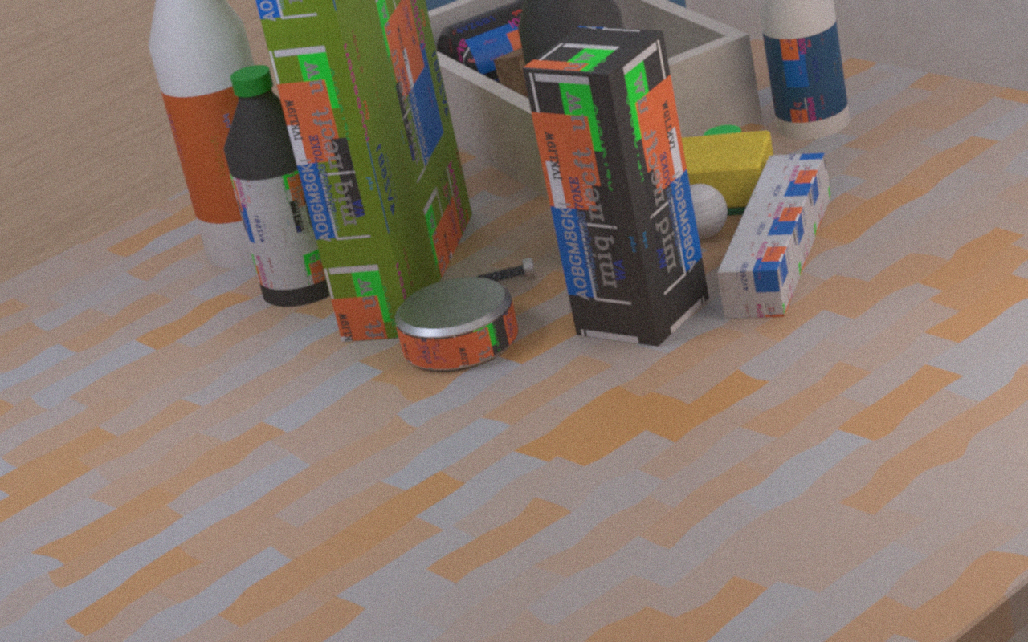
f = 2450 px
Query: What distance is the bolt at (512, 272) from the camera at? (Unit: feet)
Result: It's roughly 6.0 feet from the lens.
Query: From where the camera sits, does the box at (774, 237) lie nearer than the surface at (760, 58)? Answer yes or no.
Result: yes
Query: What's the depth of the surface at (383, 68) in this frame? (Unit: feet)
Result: 5.8 feet.
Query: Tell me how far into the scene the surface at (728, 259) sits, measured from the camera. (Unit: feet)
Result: Maybe 5.6 feet.
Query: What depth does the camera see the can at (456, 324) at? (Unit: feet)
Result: About 5.6 feet.
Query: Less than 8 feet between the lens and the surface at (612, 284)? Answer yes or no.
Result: yes
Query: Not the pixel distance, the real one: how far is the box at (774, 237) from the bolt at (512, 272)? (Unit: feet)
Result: Best guess: 0.7 feet.
